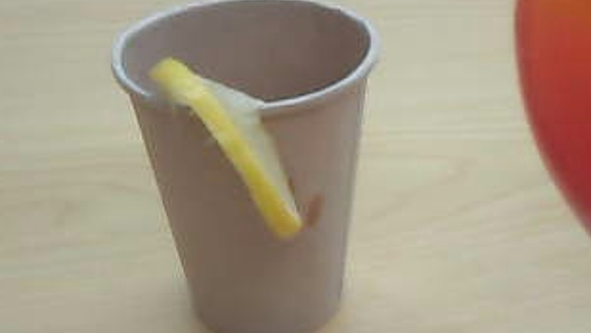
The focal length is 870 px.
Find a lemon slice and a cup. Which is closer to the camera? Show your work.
Lemon slice: pixel (230, 113), depth ~ 20.7 cm
Cup: pixel (297, 52), depth ~ 28.3 cm
Comparison: 20.7 < 28.3
Closer to the camera: lemon slice
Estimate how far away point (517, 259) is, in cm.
32.2
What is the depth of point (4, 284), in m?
0.313
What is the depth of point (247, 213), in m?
0.241
